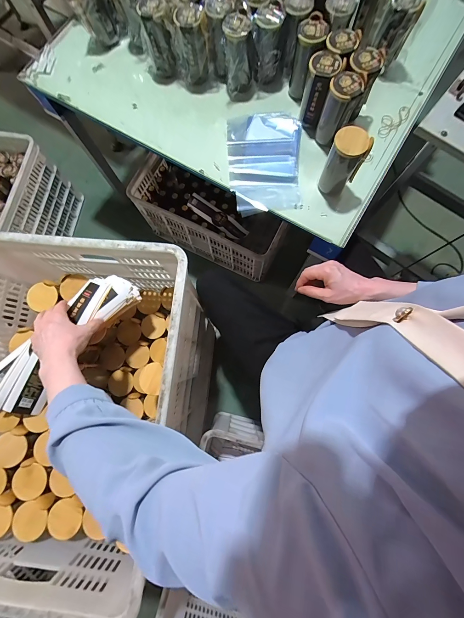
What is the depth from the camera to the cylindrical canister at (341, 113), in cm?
65.2
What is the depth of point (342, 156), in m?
0.567
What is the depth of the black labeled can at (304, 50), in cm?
68.0
